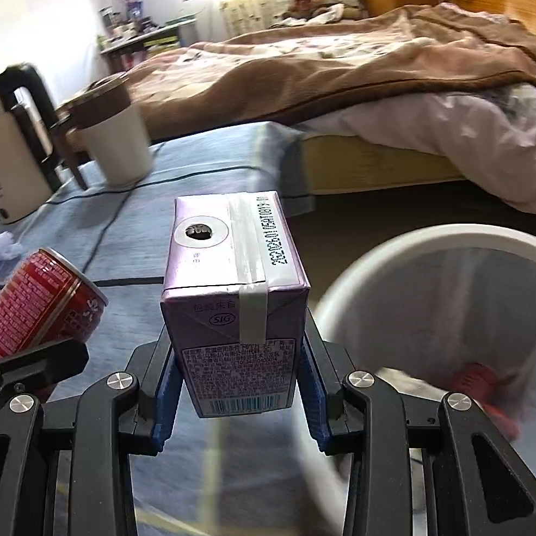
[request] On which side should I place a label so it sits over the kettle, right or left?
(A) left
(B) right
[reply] A
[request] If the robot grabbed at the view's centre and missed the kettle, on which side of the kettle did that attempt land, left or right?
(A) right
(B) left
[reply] A
